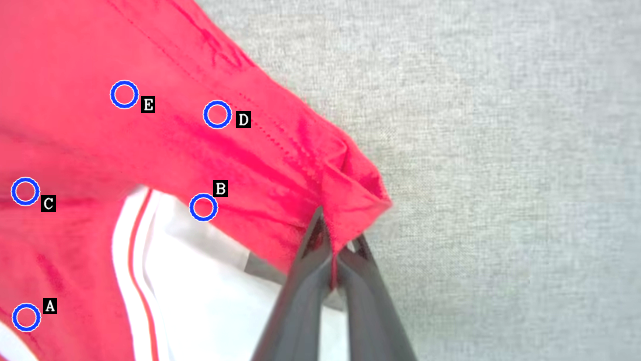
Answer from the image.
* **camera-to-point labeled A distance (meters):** 0.134
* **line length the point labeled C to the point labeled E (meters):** 0.065
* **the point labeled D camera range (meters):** 0.114
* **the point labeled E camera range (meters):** 0.114
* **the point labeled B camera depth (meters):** 0.115
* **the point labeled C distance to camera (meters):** 0.122
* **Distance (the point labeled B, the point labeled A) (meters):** 0.116
